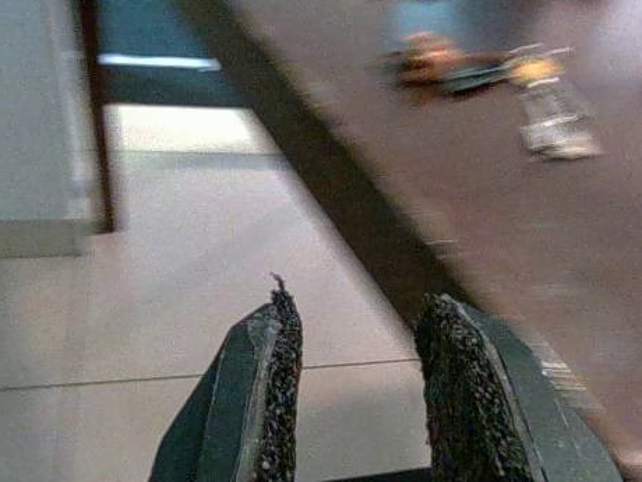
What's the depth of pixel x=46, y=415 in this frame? 83.0 cm
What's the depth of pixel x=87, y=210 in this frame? 104.2 cm
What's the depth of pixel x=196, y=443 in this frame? 7.2 cm
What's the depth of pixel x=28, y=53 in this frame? 81.0 cm
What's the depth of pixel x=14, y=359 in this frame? 87.5 cm
